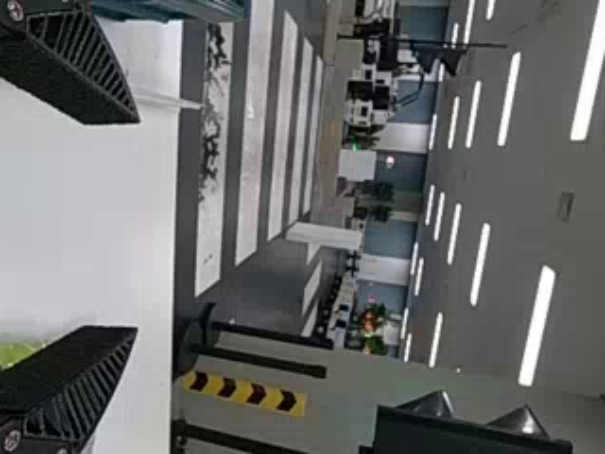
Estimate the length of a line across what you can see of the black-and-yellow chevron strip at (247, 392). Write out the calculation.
Real span ≈ 77.3 cm
Edge pixels: (184, 378), (305, 406)
Span in the image = √((305 − 184)² + (406 − 378)²) = 124 px
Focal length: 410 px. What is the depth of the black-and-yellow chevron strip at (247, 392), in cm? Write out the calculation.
Depth = focal length × real span ÷ span in the image = 410 × 77.3 ÷ 124 = 255.6 cm
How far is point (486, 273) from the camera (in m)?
5.777
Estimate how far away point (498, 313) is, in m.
5.011
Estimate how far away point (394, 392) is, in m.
2.626
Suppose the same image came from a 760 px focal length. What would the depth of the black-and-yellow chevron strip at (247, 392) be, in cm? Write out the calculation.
Depth = focal length × real span ÷ span in the image = 760 × 77.3 ÷ 124 = 473.8 cm
